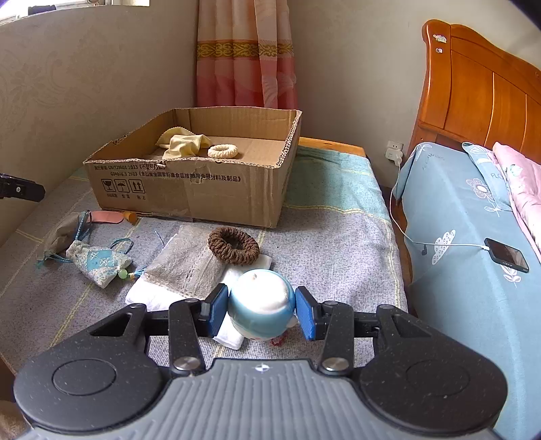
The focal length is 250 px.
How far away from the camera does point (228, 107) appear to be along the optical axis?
0.423 m

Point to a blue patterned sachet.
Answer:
(98, 262)

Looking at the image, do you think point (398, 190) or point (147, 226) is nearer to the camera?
point (147, 226)

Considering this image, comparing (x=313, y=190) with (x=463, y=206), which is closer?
(x=313, y=190)

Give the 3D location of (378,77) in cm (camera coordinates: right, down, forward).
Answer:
(55.2, -73.4, 93.5)

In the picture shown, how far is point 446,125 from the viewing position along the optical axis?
810mm

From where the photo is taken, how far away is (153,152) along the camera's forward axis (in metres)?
0.406

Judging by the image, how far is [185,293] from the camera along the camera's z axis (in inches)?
7.87

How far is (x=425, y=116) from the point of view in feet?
2.710

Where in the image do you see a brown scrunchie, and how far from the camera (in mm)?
(233, 245), 244 mm

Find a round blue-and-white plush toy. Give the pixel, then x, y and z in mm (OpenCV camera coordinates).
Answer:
[262,303], at (0, 36, 126)

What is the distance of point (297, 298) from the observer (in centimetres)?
12.9

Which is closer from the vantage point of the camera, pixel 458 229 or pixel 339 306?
pixel 339 306

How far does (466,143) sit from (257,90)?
937mm

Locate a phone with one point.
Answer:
[506,254]

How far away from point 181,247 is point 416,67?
128.2cm

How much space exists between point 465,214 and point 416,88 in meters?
0.779

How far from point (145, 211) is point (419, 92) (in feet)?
4.187

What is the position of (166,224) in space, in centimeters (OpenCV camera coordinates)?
(-11.5, -1.0, 28.6)

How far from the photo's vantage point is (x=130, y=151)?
13.58 inches

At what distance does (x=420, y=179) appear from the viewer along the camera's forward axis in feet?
2.733
